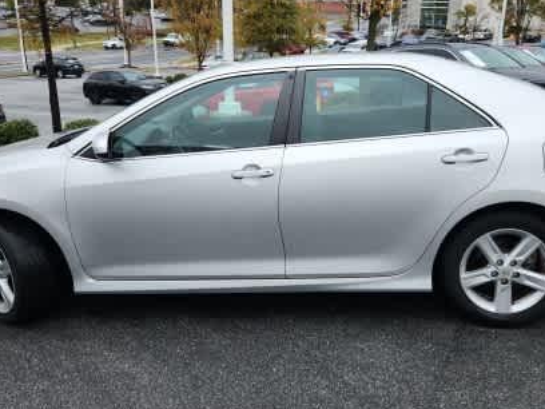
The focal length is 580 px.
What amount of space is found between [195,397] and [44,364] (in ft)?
3.27

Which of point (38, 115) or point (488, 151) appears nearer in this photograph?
point (488, 151)

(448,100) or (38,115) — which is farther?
(38,115)

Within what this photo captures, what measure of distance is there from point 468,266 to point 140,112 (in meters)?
2.19

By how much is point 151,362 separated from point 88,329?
2.18 feet

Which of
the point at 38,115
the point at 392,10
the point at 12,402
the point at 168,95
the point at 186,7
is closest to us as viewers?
the point at 12,402

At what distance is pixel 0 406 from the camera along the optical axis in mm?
2978

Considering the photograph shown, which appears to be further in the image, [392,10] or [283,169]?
[392,10]

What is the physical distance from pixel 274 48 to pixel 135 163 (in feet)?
71.7

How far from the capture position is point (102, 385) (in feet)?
10.3

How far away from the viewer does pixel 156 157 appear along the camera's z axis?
137 inches

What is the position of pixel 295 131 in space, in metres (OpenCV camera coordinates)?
(0.14, -0.42, 3.39)

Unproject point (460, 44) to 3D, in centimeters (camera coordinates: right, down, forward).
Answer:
(361, -307, 1110)

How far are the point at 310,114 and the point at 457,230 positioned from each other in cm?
110

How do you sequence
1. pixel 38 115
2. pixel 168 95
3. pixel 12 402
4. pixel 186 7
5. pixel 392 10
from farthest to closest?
pixel 186 7
pixel 38 115
pixel 392 10
pixel 168 95
pixel 12 402

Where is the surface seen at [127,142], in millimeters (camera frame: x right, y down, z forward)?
(-865, -371, 3528)

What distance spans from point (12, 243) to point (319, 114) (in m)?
2.03

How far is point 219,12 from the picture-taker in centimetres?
2527

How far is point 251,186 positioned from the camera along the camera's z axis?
10.9 ft

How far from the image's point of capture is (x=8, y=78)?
39.9 metres

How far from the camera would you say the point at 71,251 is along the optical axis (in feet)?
11.9

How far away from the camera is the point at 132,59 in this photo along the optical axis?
57620 millimetres

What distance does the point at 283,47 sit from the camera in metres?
24.4
